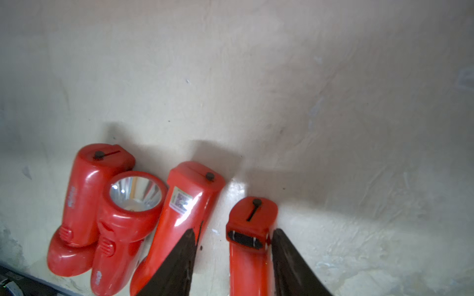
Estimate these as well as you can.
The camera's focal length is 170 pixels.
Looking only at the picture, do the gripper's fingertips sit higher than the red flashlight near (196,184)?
No.
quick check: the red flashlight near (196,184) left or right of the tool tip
Left, I think.
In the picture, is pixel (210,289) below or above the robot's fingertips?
In the picture, pixel (210,289) is below the robot's fingertips.
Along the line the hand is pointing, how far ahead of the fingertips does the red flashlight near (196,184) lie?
Approx. 24 mm.
